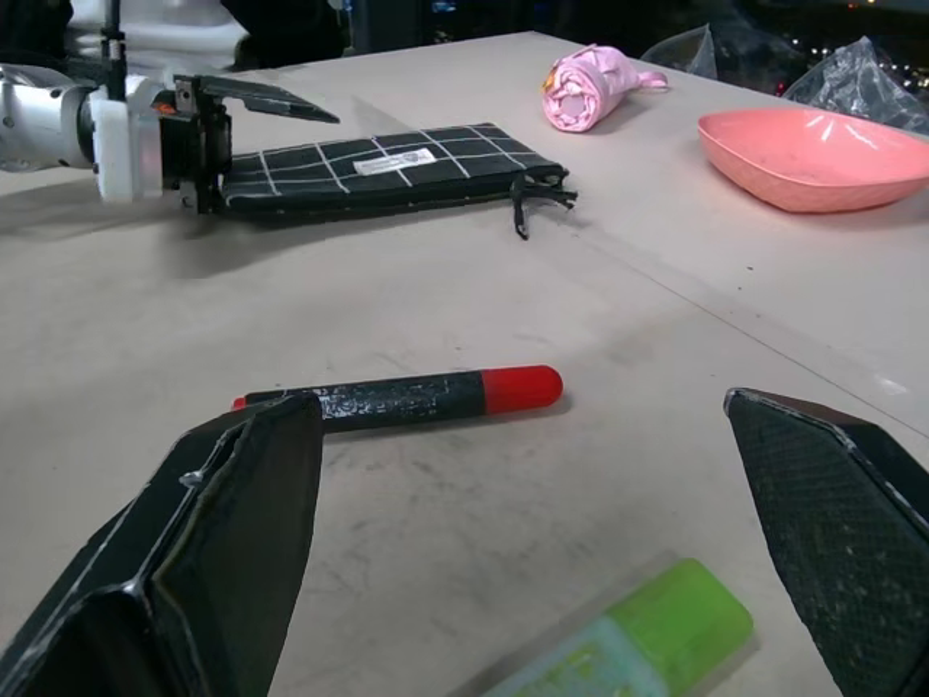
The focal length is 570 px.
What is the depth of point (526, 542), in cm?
18.2
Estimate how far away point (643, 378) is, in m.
0.244
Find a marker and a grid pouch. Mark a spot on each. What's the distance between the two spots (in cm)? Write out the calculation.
Marker: pixel (498, 391), depth ≈ 21.7 cm
Grid pouch: pixel (440, 167), depth ≈ 37.3 cm
Offset in the image plane ≈ 13.7 cm
Depth offset = 37.3 - 21.7 = 15.6 cm
Straight-line distance = sqrt(offset in the image plane^2 + depth offset^2) = sqrt(13.7^2 + 15.6^2) = 20.8 cm
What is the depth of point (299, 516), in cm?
8.3
